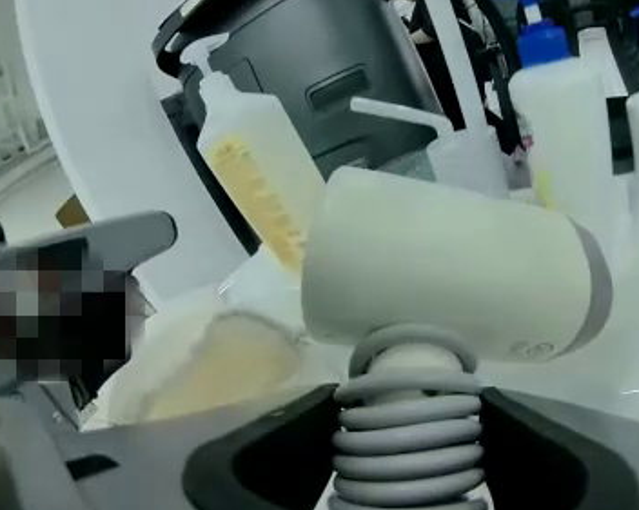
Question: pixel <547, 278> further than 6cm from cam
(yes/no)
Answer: Yes.

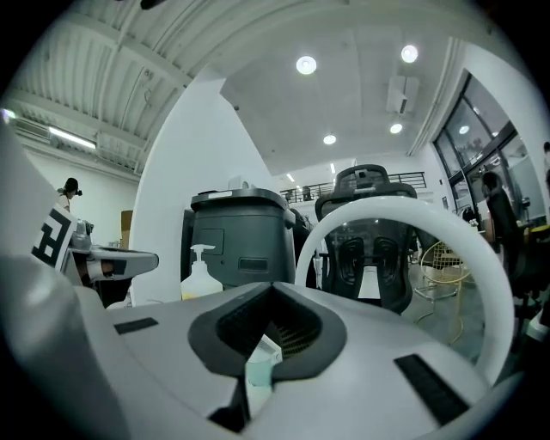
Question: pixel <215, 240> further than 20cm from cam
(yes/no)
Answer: Yes.

